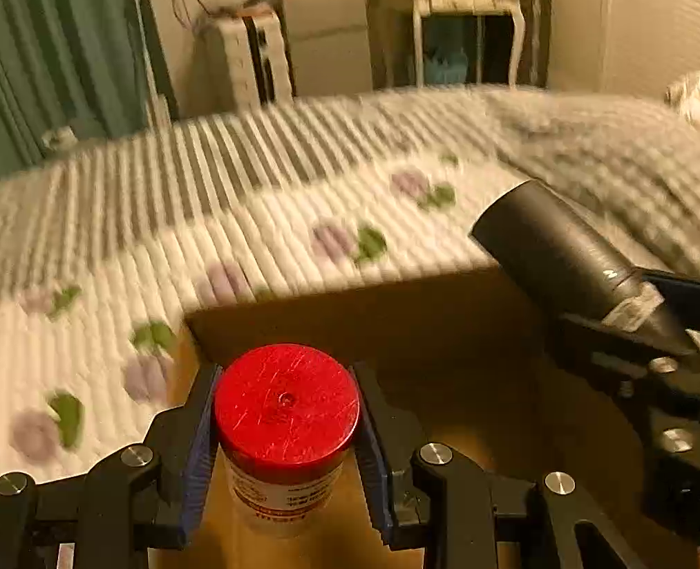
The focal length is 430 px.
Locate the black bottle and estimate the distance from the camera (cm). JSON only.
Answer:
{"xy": [562, 251], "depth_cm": 12.8}

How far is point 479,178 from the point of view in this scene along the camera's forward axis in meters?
0.411

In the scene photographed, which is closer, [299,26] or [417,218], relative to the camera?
[417,218]

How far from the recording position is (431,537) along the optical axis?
2.76 inches

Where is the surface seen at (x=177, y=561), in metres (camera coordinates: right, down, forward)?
(-0.062, 0.110, 0.131)

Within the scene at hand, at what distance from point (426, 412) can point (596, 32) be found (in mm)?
2511

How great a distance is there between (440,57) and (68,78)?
1957 mm

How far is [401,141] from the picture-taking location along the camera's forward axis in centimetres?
47.7

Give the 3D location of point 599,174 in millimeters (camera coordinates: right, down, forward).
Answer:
(233, -95, 333)

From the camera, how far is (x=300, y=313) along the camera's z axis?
0.661 ft

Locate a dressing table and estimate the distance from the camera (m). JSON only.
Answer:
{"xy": [459, 2], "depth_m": 1.719}

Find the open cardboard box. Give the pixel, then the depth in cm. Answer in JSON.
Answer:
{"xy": [369, 327], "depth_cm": 21.9}

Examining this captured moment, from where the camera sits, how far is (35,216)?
15.29 inches

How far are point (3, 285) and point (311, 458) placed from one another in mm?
411

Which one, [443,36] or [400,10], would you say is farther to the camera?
[443,36]

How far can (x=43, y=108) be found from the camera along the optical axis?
1620mm

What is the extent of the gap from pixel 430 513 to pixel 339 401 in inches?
1.49

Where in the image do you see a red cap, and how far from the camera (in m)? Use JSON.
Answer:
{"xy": [286, 406], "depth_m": 0.099}

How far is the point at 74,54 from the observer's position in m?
1.558

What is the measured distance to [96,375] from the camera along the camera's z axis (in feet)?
0.901

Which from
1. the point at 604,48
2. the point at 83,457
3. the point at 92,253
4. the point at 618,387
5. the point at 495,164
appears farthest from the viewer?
the point at 604,48
